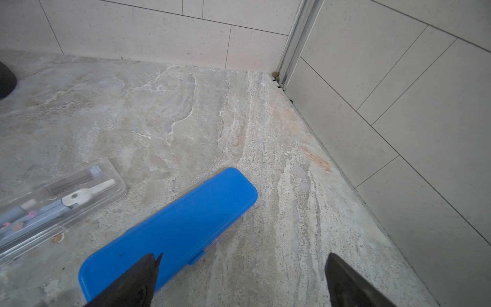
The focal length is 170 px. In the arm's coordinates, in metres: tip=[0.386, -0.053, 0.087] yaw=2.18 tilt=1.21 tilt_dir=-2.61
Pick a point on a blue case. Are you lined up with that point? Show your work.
Blue case: pixel (172, 231)
Where the gripper would land, going straight down: (223, 283)
Gap right in the image: about -0.049 m
Gap up in the image: about 0.031 m
Image right, in the arm's axes = (cos(yaw), sin(yaw)) = (cos(2.18), sin(2.18)) = (-0.572, 0.820)
Image up, in the arm's axes = (-sin(yaw), cos(yaw)) = (-0.820, -0.572)
Move = gap right * image right + gap up * image up = -0.049 * (-0.572, 0.820) + 0.031 * (-0.820, -0.572) = (0.003, -0.058) m
Goal = tip + move = (0.386, -0.053) + (0.003, -0.058) = (0.389, -0.111) m
Length of the move = sqrt(0.003^2 + (-0.058)^2) = 0.058 m
Lined up (within 0.02 m)? 0.058 >= 0.02, so no
